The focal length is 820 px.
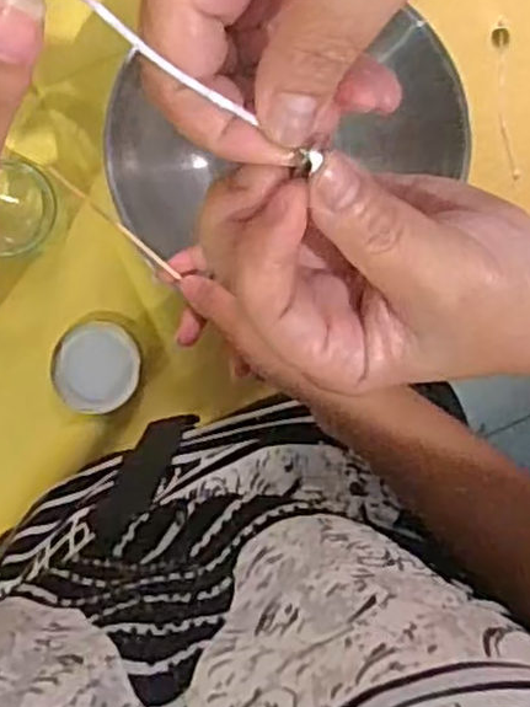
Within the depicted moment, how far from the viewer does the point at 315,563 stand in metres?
0.284

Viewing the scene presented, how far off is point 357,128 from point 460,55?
12.6 cm

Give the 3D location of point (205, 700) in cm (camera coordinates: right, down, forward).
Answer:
(-1.8, 9.5, 25.0)

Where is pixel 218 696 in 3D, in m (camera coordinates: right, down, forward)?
(-0.014, 0.094, 0.249)

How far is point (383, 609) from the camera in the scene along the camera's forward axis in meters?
0.252

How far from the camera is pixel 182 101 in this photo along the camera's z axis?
20.4cm

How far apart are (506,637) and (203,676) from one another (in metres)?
0.086

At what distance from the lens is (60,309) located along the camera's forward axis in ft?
2.113

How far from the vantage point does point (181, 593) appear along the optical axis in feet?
1.011

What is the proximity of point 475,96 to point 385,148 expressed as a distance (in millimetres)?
118

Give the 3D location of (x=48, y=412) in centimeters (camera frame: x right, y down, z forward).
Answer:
(-17.3, 4.4, 65.4)

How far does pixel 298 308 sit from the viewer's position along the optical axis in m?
0.246

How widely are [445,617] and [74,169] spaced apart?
0.481 m

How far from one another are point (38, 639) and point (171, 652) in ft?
0.154

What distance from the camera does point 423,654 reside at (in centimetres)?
23.2

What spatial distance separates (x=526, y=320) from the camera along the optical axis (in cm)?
25.5

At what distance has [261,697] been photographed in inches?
9.50
